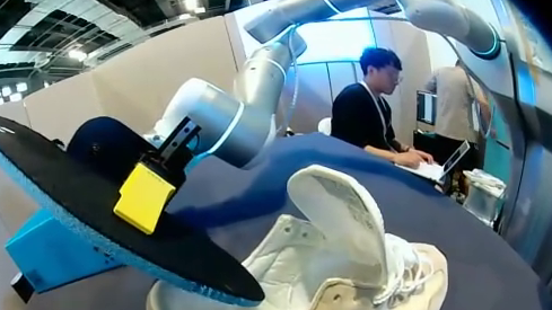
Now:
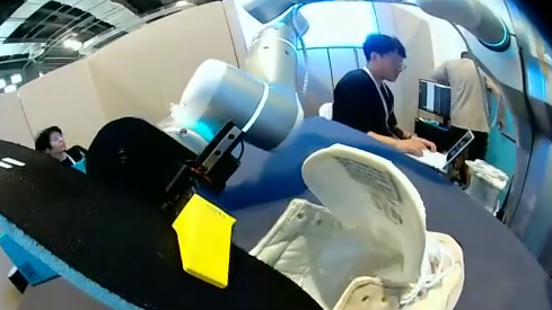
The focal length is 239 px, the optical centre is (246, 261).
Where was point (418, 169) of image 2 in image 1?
[410, 182]
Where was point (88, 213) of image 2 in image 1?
moved
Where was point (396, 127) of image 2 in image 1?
[394, 141]
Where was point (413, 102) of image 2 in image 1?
[412, 114]
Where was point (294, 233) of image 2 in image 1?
[282, 245]
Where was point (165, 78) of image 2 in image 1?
[167, 93]
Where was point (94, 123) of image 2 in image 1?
hidden
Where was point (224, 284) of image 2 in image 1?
moved
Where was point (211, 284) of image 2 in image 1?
moved
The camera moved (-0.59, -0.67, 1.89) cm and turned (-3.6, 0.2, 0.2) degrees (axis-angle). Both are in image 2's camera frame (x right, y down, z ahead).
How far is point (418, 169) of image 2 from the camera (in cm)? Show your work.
Match in image 1: (410, 182)
Lens distortion: too large to triangulate
Depth ≈ 40.5 cm
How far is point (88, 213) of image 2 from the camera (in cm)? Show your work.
Match in image 1: it moved, so can't triangulate
Depth ≈ 7.2 cm
